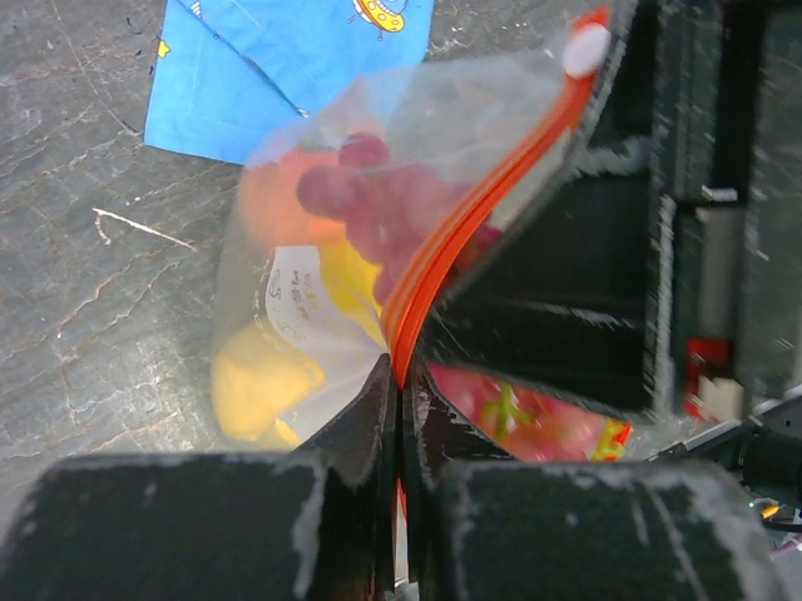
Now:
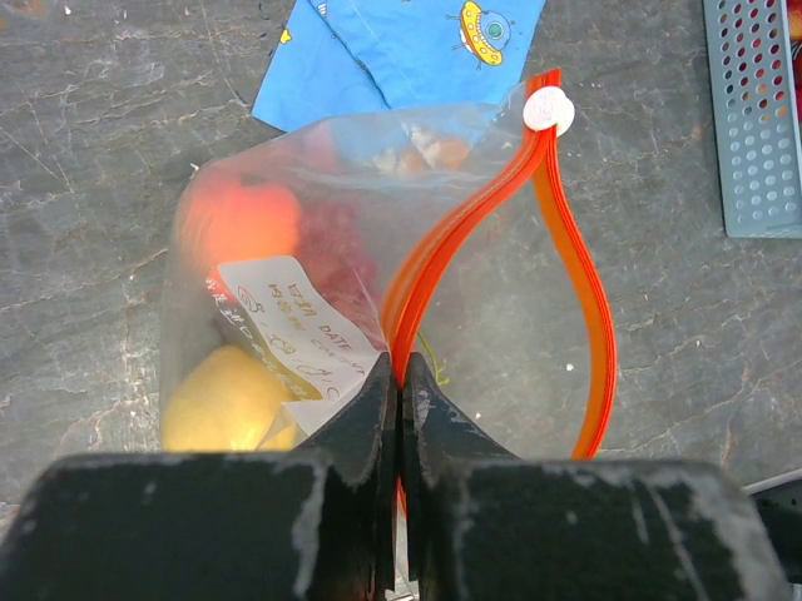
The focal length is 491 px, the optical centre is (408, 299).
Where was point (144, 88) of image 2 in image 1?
[25, 139]
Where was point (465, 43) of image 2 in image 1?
[361, 12]
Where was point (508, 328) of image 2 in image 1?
hidden
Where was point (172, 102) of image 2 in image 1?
[58, 147]
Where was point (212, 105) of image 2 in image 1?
[101, 142]
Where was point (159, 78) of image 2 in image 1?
[38, 124]
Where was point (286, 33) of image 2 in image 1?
[163, 44]
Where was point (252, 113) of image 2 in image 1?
[145, 141]
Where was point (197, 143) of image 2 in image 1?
[94, 185]
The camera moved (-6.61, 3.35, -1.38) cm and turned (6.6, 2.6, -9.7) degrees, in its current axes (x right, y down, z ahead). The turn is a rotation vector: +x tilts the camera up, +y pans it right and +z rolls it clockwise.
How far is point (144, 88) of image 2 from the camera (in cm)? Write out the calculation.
Same point in image 1: (25, 139)
Lens distortion: small
Without the rotation = (25, 139) rotated by (-6.6, -2.6, 9.7) degrees = (32, 132)
Disparity in x = 32 − 144 = -112 px
Pixels from centre = 32 − 408 = -376 px
Depth = (focal length × move right − pixels from centre × move ahead) / disparity = (491 × (-6.61) − (-376) × (-1.38)) / (-112) = (-3245.51 − 518.88) / (-112) = -3764.39 / (-112) = 33.6 cm
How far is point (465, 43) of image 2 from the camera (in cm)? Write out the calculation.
Same point in image 1: (361, 12)
Lens distortion: small
Without the rotation = (361, 12) rotated by (-6.6, -2.6, 9.7) degrees = (384, 77)
Disparity in x = 384 − 465 = -81 px
Pixels from centre = 384 − 408 = -24 px
Depth = (focal length × move right − pixels from centre × move ahead) / disparity = (491 × (-6.61) − (-24) × (-1.38)) / (-81) = (-3245.51 − 33.12) / (-81) = -3278.63 / (-81) = 40.5 cm
